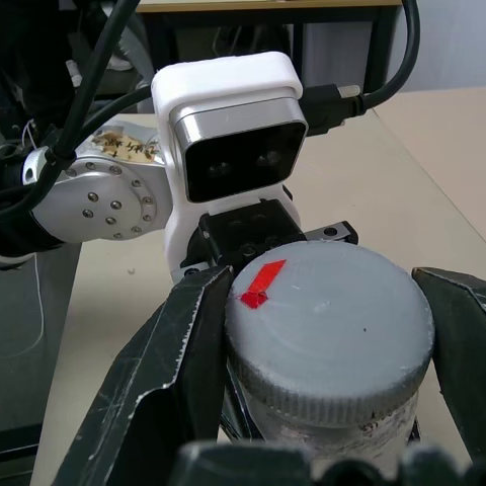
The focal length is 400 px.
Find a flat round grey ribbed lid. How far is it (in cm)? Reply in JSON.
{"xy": [328, 324], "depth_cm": 8.3}
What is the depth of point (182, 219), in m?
0.165
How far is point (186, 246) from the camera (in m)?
0.174
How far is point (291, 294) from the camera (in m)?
0.090
